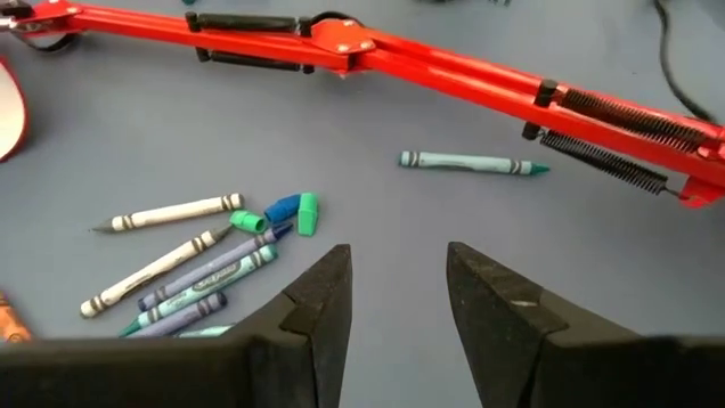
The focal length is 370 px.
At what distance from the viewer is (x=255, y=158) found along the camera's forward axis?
0.786ft

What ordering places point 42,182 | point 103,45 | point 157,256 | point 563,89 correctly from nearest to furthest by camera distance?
point 563,89 → point 157,256 → point 42,182 → point 103,45

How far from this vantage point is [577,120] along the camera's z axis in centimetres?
17.1

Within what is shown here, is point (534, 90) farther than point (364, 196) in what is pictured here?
No

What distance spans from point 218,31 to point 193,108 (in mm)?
56

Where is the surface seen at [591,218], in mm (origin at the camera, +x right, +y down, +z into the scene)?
(131, 8, 211)

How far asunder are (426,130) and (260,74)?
0.129 meters

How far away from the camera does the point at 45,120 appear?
0.863 ft

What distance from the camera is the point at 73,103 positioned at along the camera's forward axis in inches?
10.57

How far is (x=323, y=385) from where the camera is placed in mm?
71

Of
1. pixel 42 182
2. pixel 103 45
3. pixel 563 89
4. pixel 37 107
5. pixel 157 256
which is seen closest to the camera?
pixel 563 89

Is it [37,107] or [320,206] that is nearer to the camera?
[320,206]

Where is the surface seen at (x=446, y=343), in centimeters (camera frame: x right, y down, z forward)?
(4.2, 7.1, 18.7)

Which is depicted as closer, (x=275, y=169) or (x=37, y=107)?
(x=275, y=169)

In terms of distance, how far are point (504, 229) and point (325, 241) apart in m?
0.102

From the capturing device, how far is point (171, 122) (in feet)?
0.839

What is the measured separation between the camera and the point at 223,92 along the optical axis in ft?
0.868

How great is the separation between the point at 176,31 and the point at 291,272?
0.182m

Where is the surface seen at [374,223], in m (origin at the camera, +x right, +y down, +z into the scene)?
(0.007, 0.012, 0.217)

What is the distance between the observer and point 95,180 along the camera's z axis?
0.239 meters

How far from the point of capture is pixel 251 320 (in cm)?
6.5

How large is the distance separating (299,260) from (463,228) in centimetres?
9.5

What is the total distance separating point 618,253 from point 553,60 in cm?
14.1
